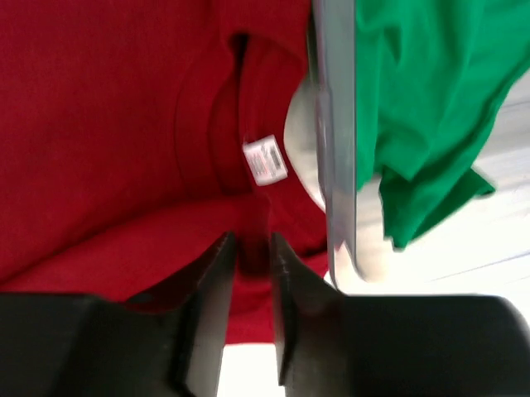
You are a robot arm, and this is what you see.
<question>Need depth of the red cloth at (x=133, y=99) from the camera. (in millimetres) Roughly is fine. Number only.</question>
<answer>174</answer>
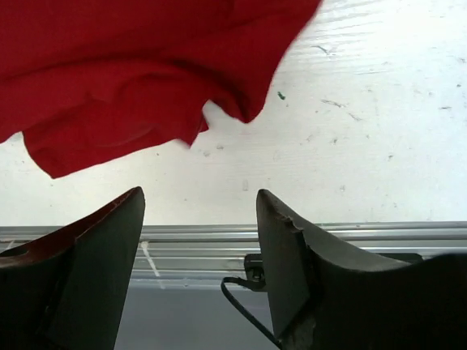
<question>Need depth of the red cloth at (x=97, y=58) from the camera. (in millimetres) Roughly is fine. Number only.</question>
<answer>243</answer>
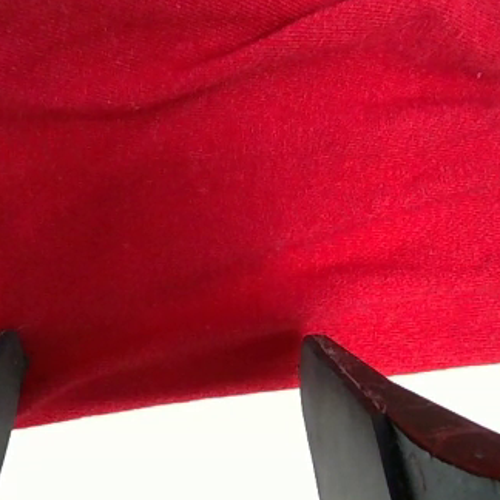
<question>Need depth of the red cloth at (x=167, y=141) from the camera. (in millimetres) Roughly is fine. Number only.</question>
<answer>144</answer>
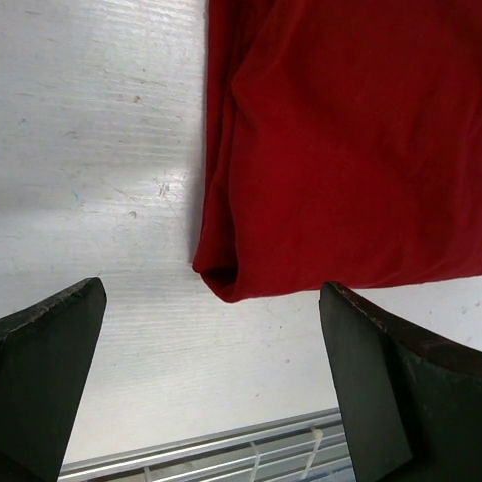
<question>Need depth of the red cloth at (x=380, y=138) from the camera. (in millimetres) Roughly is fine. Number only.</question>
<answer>201</answer>
